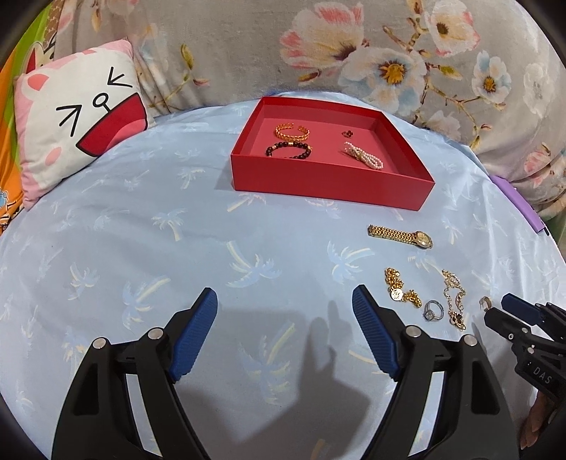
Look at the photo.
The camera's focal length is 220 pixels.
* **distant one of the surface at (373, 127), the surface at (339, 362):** the surface at (373, 127)
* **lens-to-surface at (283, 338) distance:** 129 mm
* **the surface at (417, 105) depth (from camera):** 412 mm
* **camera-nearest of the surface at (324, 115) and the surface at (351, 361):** the surface at (351, 361)
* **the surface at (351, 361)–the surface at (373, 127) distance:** 426 mm
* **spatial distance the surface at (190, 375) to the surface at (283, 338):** 66 mm
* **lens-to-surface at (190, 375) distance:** 103 mm
